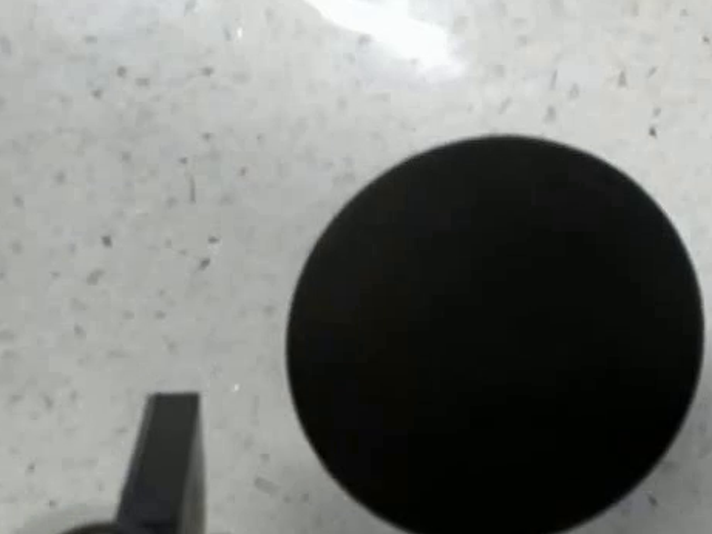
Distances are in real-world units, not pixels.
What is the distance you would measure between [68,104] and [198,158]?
0.086ft

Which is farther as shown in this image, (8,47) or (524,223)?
(8,47)

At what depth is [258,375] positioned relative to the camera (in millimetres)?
222

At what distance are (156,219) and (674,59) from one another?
0.345 ft

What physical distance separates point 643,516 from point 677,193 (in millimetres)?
67

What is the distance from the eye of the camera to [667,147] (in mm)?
228

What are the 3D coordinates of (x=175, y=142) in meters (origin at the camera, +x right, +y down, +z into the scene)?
(-0.035, -0.024, 0.215)

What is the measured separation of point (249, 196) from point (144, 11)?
3.9cm

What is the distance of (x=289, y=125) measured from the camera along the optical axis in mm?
217

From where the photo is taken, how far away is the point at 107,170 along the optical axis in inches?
8.41

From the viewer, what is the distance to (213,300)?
21.9 centimetres

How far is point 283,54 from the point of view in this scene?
21.6 cm

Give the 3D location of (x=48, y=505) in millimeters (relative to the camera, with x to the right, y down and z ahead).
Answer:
(-61, 47, 219)

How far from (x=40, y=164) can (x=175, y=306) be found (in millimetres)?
37

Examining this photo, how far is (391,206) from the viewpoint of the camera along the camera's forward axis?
0.150 meters

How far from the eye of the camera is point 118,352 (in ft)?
0.715

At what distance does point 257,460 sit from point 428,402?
8.0cm

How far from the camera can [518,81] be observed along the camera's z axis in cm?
22.2

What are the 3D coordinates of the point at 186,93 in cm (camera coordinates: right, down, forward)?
(-3.2, -3.3, 21.4)
